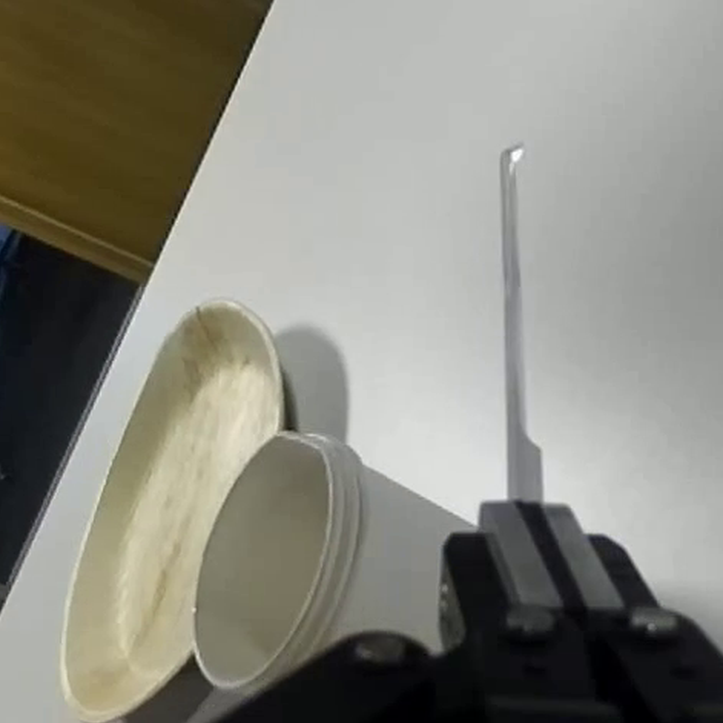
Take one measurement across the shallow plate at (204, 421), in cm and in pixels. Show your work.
Actual size ≈ 23.9 cm
Opposite edges: (86, 721), (250, 312)
Apparent size = √((250 − 86)² + (721 − 312)²) = 441 px
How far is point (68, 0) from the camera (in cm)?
326.0
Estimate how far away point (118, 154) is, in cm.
347.2
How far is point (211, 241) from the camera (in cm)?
76.7
